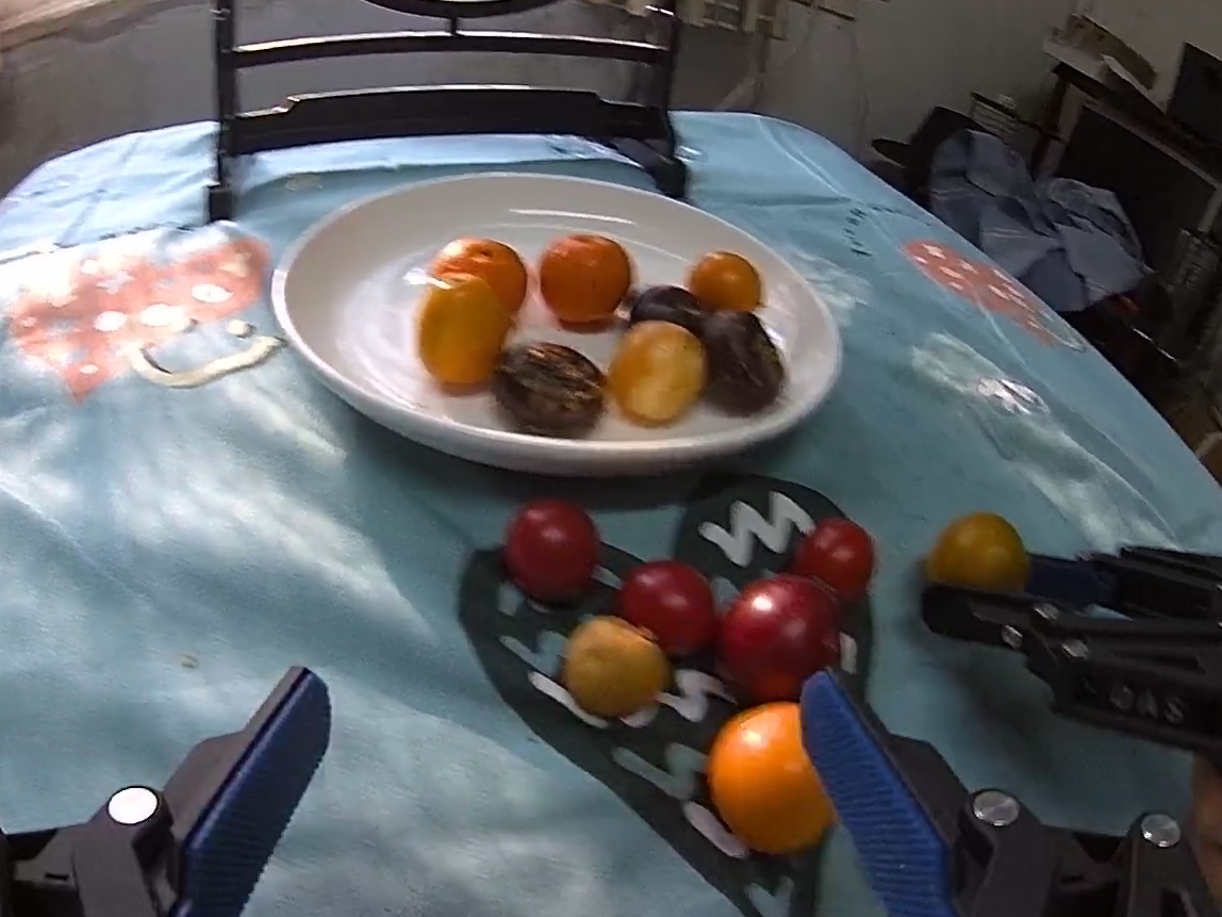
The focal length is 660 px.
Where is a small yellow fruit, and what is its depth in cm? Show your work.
Pixel: (613, 665)
Edges: (566, 648), (659, 692)
Size in the image = √((659 − 566)² + (692 − 648)²) = 103 px
Physical size ≈ 2.8 cm
Depth = focal length × physical size / size in the image = 660 × 2.8 / 103 = 17.9 cm
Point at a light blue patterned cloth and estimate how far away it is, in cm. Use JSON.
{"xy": [4, 592], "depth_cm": 16.3}
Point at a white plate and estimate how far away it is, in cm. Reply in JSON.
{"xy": [347, 290], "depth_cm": 29.0}
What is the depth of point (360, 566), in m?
0.198
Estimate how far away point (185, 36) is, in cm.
72.3
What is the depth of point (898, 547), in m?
0.236
